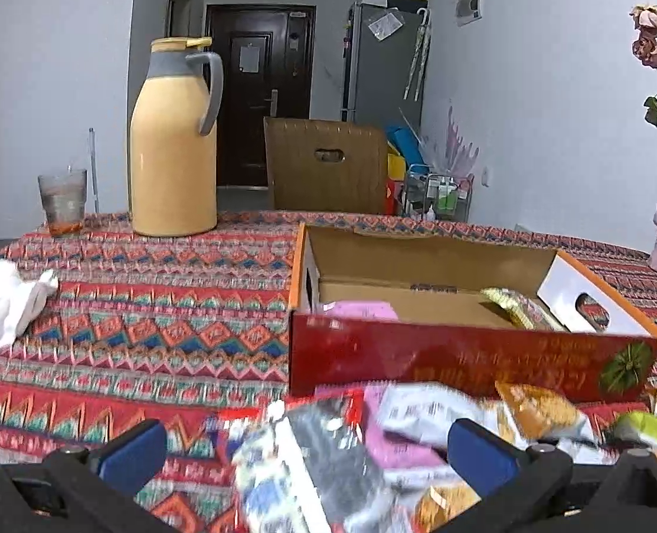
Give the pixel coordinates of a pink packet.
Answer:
(359, 309)

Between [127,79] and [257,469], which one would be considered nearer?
[257,469]

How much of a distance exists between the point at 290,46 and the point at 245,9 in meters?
0.683

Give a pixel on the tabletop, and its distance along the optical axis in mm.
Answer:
(150, 321), 399 mm

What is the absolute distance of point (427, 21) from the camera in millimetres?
2856

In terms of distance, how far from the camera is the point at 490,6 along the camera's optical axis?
1874 millimetres

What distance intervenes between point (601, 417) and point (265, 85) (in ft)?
16.039

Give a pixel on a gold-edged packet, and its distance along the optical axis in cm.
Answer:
(522, 306), 44.1 cm

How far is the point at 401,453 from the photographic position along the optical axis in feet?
0.778

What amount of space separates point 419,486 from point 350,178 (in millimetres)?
1205

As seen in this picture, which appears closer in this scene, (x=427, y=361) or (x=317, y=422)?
(x=317, y=422)

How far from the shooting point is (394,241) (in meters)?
0.506

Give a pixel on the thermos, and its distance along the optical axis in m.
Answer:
(173, 144), 0.608 m

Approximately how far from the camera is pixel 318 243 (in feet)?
1.654

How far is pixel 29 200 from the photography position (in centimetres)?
257.1

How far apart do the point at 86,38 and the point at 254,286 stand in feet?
9.002

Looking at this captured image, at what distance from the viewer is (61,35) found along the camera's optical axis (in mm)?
2210

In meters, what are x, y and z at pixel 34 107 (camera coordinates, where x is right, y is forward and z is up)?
(-1.939, 2.353, 1.135)

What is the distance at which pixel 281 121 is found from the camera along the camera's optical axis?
1.268 meters

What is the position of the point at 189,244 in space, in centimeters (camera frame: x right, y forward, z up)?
(-20.1, 62.0, 3.4)

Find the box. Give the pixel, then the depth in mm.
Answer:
[462,357], 299 mm

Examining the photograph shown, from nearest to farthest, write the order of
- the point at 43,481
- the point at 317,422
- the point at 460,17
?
the point at 43,481 < the point at 317,422 < the point at 460,17

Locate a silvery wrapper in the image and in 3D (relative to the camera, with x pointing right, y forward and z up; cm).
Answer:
(315, 473), at (-0.6, 19.7, -10.0)
